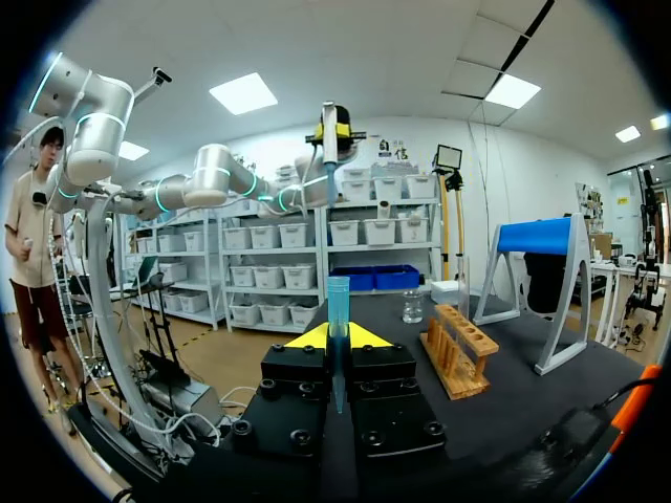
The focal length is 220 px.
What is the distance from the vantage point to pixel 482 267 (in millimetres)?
2384

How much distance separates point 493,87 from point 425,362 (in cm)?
273.1

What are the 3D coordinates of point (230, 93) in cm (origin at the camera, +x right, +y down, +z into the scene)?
(-116.0, -159.6, 172.8)

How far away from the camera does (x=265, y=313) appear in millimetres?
2219

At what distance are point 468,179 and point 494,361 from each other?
2.718 m

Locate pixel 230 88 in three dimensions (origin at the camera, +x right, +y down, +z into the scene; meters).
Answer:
(-1.122, -1.598, 1.641)

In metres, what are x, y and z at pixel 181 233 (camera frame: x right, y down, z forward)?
(-2.464, -0.176, 2.819)

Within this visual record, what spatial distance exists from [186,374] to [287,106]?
8.969 feet

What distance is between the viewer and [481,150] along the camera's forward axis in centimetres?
237.3

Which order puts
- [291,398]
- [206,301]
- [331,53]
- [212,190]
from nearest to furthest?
1. [291,398]
2. [212,190]
3. [331,53]
4. [206,301]

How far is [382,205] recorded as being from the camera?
1.884m

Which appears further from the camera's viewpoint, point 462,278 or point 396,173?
point 396,173

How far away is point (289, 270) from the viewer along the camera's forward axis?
2.138 metres

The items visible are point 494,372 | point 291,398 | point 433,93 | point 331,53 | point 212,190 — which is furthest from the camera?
point 433,93

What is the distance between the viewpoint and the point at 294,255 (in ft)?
8.634

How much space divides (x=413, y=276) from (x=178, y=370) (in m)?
1.931

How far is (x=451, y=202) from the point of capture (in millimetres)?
2405

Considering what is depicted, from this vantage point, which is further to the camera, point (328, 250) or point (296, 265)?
point (296, 265)

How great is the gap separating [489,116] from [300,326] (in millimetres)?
3606

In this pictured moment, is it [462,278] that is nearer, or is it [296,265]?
[462,278]

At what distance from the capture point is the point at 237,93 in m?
1.757

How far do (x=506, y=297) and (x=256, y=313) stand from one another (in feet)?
10.500

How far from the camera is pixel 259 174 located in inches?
108.49
